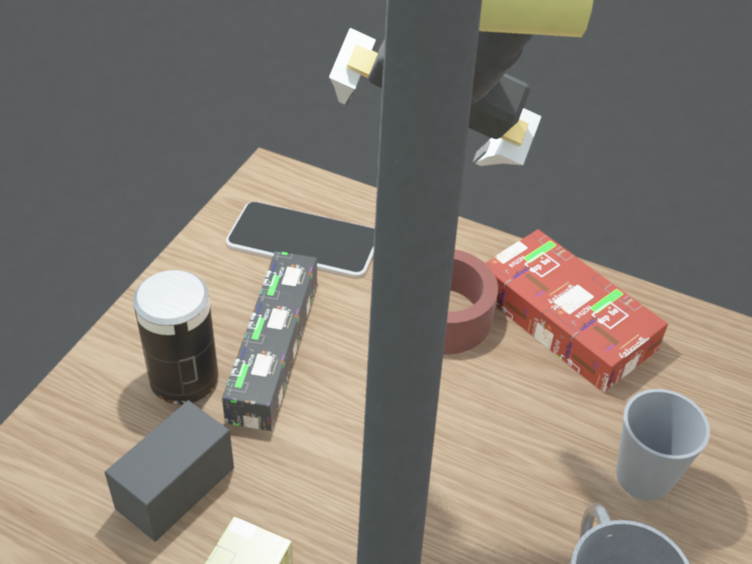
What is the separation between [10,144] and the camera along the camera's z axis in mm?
2591

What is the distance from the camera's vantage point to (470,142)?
2.671 metres

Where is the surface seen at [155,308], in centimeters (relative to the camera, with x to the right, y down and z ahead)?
(-19.2, 2.3, 85.7)

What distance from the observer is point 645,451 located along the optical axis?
82.4 cm

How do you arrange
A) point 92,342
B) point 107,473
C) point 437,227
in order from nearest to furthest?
point 437,227 → point 107,473 → point 92,342

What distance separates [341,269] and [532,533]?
0.353 metres

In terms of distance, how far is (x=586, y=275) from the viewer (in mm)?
1019

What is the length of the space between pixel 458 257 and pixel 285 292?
0.601 ft

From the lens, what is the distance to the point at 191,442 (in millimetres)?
837

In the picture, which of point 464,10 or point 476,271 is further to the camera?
point 476,271

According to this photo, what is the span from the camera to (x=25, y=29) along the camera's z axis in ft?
9.751

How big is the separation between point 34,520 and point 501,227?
173.6 centimetres

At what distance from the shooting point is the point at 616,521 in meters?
0.748

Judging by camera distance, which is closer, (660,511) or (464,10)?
(464,10)

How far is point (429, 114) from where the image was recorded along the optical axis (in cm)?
44.6

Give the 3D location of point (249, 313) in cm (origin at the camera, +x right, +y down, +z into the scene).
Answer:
(-13.1, 3.3, 102.0)

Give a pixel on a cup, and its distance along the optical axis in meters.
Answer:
(663, 434), 0.892 meters

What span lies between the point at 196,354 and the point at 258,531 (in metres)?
0.186
